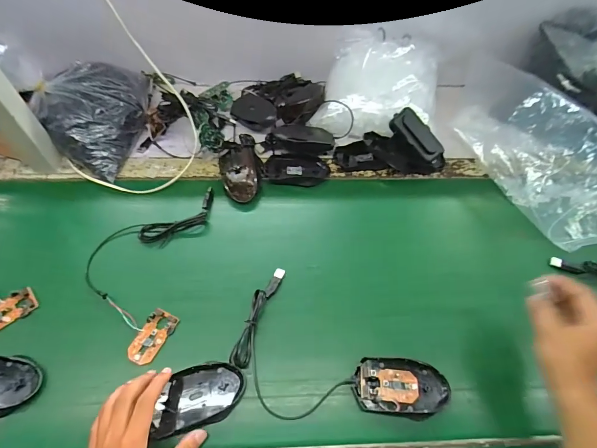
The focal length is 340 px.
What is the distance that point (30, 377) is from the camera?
0.42 m

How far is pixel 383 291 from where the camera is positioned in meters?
0.70

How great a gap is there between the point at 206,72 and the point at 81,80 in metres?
0.26

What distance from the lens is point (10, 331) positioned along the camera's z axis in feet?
1.65

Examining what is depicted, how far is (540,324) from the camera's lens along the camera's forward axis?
0.39 meters

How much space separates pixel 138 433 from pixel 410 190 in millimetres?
576

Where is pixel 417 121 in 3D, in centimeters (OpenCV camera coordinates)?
(21.3, -18.4, 61.7)

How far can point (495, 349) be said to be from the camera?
20.00 inches

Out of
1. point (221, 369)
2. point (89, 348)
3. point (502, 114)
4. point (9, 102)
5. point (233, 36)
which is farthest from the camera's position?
point (233, 36)

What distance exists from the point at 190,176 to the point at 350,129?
31.0 centimetres

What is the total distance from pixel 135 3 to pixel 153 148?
29.4 cm

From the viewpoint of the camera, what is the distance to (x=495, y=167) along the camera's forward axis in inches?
25.38

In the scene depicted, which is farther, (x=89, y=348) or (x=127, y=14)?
(x=127, y=14)

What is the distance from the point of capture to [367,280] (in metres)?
0.72

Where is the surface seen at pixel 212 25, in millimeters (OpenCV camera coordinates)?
(-190, -440, 760)

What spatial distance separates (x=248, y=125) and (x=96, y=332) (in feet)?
1.48

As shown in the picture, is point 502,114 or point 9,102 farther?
point 502,114

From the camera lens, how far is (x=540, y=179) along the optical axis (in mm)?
536

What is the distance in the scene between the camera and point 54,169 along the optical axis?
1.948 ft

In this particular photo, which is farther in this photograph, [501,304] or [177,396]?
[501,304]

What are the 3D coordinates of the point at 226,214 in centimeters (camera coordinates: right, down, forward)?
(-12.2, -1.5, 57.9)

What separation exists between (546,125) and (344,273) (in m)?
0.45

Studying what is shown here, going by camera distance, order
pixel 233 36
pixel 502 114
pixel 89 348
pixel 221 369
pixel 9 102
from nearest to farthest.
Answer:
1. pixel 221 369
2. pixel 9 102
3. pixel 89 348
4. pixel 502 114
5. pixel 233 36
